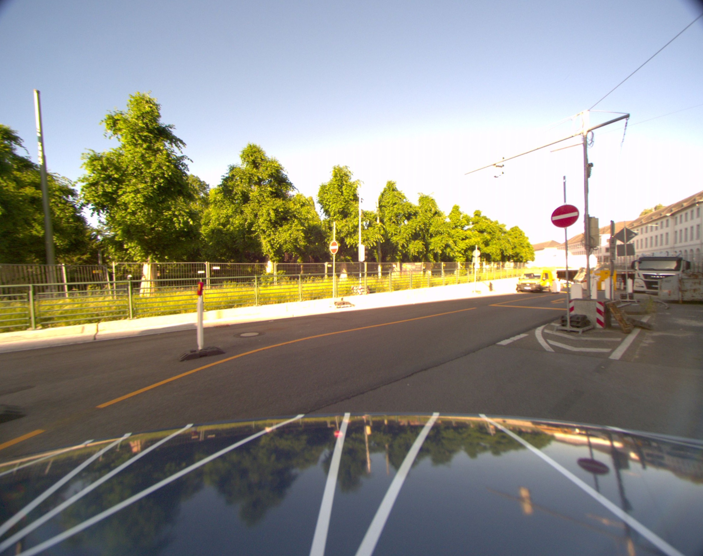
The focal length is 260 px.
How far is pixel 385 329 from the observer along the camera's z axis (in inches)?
338

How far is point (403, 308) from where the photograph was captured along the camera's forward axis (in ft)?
46.2

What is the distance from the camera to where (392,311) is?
1275 cm

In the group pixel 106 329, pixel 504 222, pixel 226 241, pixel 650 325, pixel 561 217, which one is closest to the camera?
pixel 561 217

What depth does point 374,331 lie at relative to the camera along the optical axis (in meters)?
8.11

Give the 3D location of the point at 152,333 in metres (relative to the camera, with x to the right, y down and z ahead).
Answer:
(-6.09, 1.70, 7.91)

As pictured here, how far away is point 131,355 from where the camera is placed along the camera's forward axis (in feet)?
20.2

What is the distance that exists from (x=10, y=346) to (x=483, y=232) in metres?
45.8

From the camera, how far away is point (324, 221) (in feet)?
69.4

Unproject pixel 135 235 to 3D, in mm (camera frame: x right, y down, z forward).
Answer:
(-10407, -2042, 12534)

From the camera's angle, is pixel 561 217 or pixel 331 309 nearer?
pixel 561 217

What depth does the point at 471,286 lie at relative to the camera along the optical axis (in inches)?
873

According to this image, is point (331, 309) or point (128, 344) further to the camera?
point (331, 309)

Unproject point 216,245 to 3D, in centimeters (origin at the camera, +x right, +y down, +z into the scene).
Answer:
(-1118, -269, 2170)

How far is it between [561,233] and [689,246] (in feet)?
237

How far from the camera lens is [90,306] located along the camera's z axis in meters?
7.54

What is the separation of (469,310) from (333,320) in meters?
6.89

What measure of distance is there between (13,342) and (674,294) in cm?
2608

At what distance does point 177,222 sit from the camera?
13.2 meters

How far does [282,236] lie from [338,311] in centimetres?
731

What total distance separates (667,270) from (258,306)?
1210 inches

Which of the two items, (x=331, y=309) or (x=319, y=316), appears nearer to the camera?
(x=319, y=316)

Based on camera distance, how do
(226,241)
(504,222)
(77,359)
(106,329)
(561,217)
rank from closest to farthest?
(77,359) → (561,217) → (106,329) → (226,241) → (504,222)
